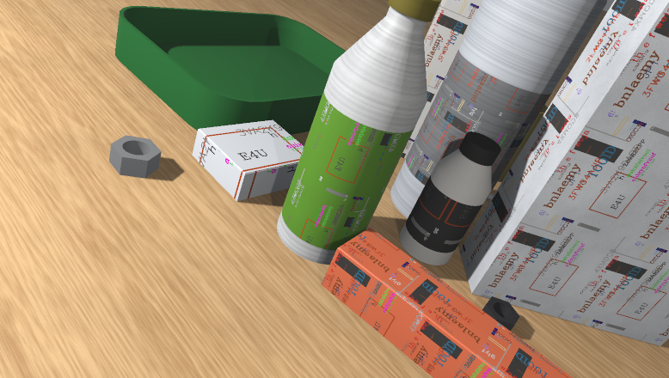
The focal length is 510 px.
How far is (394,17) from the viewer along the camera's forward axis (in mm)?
313

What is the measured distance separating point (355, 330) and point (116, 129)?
0.271 metres

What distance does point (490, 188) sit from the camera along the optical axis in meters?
0.408

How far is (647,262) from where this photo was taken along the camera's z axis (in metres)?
0.398

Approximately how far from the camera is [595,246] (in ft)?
1.283

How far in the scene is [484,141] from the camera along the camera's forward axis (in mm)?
400

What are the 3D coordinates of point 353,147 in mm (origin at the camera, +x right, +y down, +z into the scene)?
(13, -28, 334)

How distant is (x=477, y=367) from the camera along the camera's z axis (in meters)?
0.310

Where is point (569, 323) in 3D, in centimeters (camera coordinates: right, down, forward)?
(20.4, 11.7, 43.4)

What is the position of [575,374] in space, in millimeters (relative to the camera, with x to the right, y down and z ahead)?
(184, 142, 382)

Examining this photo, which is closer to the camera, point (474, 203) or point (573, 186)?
point (573, 186)

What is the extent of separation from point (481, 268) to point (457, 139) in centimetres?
11.1

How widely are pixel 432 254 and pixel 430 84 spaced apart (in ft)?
0.667

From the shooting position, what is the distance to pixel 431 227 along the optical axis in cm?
41.9

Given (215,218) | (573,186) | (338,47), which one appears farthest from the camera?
(338,47)

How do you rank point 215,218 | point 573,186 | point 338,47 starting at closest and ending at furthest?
point 573,186 < point 215,218 < point 338,47

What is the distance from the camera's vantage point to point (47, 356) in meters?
0.261

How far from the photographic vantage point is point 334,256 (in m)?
0.354

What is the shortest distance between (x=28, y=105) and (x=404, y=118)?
1.048ft

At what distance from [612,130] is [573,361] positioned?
0.185 meters

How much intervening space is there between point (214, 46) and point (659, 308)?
1.879 ft
